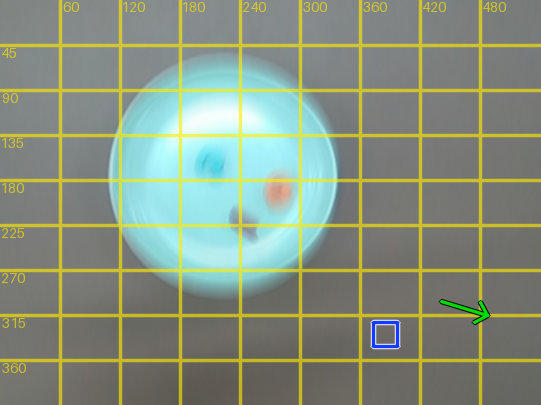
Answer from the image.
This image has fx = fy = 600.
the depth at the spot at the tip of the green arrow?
around 0.581 meters
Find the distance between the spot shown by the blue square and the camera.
around 0.575 meters
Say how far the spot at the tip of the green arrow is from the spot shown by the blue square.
around 0.100 meters
